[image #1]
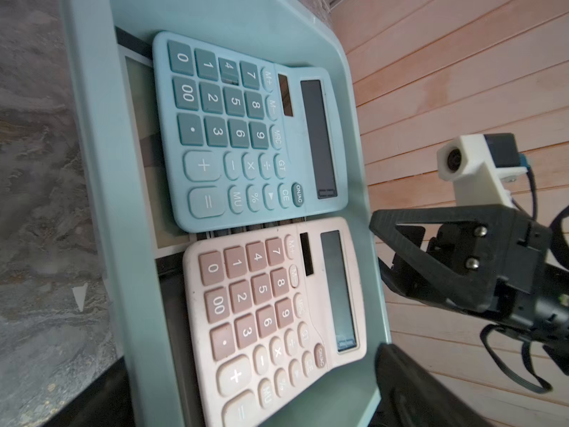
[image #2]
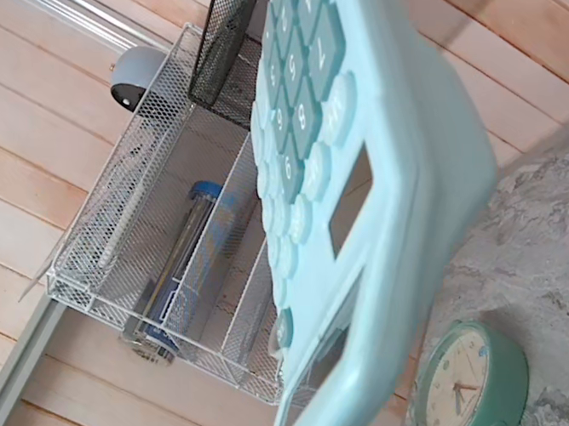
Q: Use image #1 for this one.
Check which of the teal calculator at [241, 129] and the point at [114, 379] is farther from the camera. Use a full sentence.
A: Checking the teal calculator at [241, 129] against the point at [114, 379], the farther from the camera turns out to be the teal calculator at [241, 129].
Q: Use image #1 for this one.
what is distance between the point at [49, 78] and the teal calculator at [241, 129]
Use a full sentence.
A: The real-world distance between the point at [49, 78] and the teal calculator at [241, 129] is approximately 15.6 centimetres.
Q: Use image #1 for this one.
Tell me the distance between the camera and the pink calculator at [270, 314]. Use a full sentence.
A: Along the camera's viewing axis, the pink calculator at [270, 314] is 14.4 centimetres out.
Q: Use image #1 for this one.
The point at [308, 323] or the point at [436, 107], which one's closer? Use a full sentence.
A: In the comparison between the point at [436, 107] and the point at [308, 323], the closer to the camera is the point at [308, 323].
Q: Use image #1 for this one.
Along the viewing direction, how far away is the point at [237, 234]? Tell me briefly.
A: The depth of the point at [237, 234] is 13.8 centimetres.
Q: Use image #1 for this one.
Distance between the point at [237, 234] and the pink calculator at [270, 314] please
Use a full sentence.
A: The 3D distance between the point at [237, 234] and the pink calculator at [270, 314] comes to 5.0 centimetres.
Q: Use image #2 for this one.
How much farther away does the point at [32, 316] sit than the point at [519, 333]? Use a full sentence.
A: The camera's distance to the point at [32, 316] is greater than its distance to the point at [519, 333] by 13.0 centimetres.
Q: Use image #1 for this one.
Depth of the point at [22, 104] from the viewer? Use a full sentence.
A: The distance between the lens and the point at [22, 104] is 15.1 centimetres.
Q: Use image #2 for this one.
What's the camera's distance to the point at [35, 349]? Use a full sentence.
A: In camera coordinates, the point at [35, 349] has a depth of 66.8 centimetres.
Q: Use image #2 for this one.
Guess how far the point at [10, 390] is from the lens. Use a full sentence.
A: The camera sees the point at [10, 390] at a depth of 65.0 centimetres.
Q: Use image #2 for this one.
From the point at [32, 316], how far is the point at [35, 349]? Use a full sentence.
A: Measured in 3D, the distance from the point at [32, 316] to the point at [35, 349] is 3.7 centimetres.
